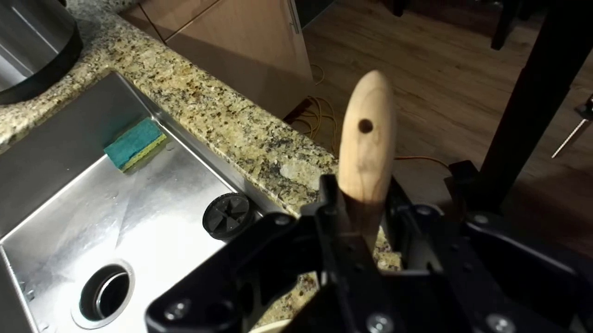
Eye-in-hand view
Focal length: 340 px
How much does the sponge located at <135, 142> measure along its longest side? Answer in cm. ~11.3 cm
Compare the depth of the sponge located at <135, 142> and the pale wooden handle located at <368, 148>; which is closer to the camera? the pale wooden handle
